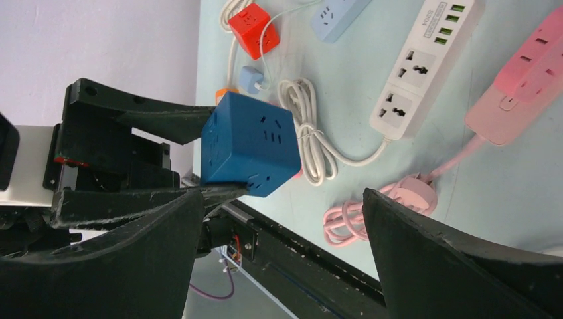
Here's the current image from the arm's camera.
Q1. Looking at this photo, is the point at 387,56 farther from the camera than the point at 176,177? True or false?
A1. True.

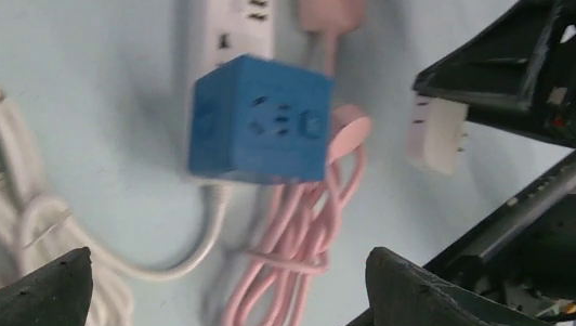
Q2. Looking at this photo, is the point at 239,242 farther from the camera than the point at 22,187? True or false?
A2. True.

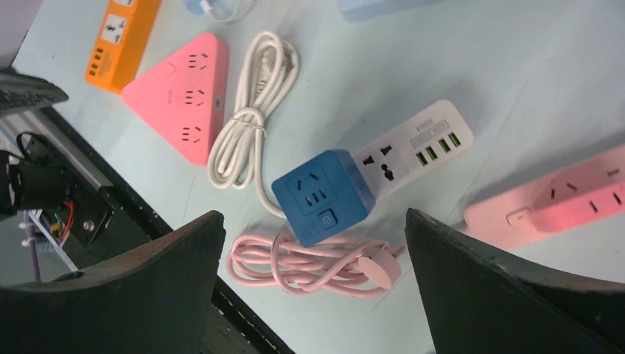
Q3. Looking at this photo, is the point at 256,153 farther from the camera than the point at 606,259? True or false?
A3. True.

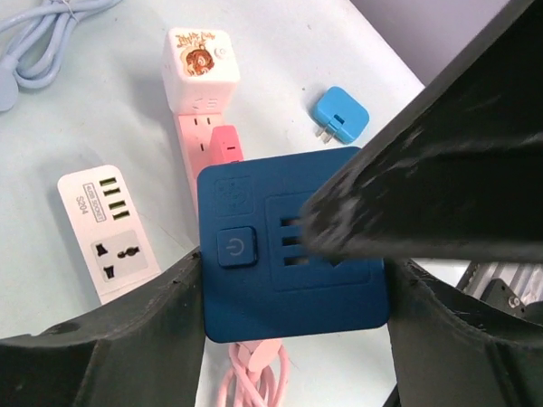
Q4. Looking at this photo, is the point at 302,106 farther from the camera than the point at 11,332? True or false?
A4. True.

